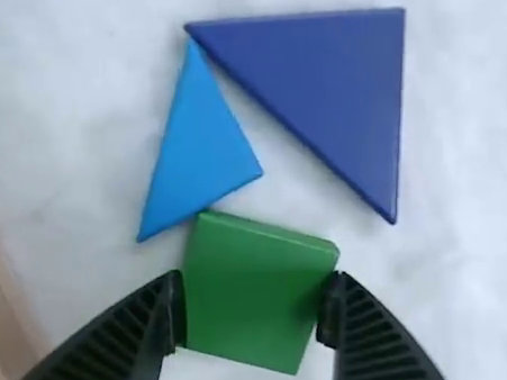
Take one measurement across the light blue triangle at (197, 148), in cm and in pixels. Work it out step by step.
Real size ≈ 2.4 cm
Endpoints: (162, 139), (260, 165)
Size in the image = √((260 - 162)² + (165 - 139)²) = 101 px
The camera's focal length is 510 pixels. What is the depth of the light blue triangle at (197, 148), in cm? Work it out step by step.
Depth = focal length · real size / size in the image = 510 · 2.4 / 101 = 12.1 cm
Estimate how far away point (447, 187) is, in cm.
12.2
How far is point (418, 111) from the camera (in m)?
0.119
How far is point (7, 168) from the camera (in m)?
0.128
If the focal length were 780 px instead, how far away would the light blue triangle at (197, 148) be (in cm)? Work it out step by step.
Depth = focal length · real size / size in the image = 780 · 2.4 / 101 = 18.5 cm
